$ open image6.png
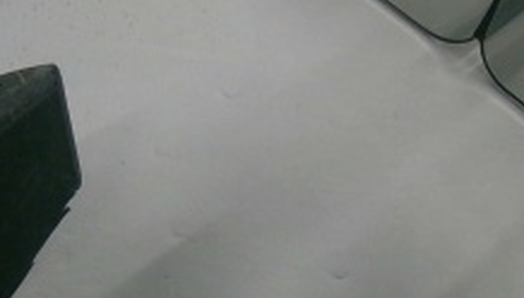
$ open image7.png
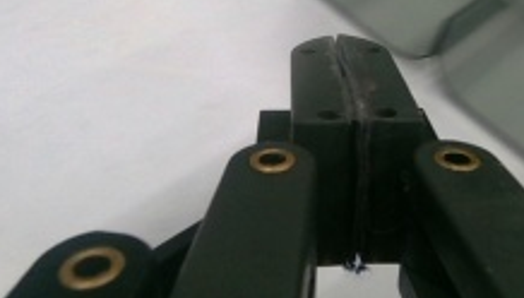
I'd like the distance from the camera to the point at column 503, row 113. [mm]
approximately 158 millimetres
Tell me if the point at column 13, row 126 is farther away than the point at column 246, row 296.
yes
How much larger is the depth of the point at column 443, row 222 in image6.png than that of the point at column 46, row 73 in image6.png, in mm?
approximately 52 millimetres
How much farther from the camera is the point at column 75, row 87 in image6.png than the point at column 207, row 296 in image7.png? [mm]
83 millimetres
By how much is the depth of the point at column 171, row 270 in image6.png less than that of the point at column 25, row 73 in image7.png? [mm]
46 millimetres
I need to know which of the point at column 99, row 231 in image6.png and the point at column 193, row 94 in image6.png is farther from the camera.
the point at column 193, row 94 in image6.png
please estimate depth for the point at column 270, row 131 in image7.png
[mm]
approximately 96 millimetres
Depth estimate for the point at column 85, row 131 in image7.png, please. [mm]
approximately 151 millimetres
